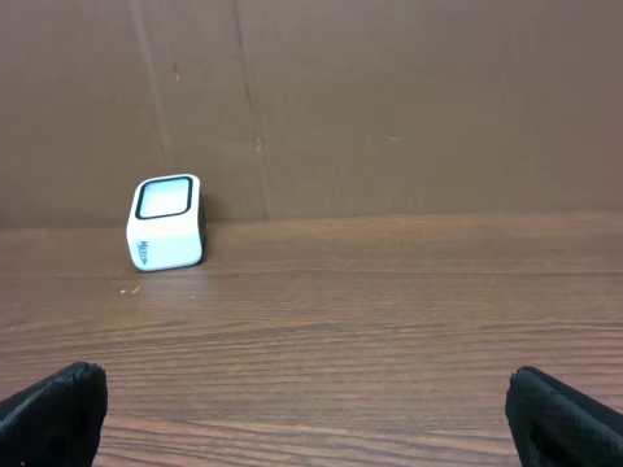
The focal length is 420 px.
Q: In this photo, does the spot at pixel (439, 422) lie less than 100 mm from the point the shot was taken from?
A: No.
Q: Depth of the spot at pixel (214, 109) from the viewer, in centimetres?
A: The camera is 59.6 cm from the spot at pixel (214, 109).
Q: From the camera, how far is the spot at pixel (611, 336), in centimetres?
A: The depth is 35.5 cm.
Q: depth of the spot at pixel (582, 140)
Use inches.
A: About 21.4 in.
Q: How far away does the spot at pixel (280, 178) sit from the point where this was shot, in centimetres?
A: Close to 62.8 cm.
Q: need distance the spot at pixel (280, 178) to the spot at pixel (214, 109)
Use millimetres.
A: Around 135 mm, point to point.
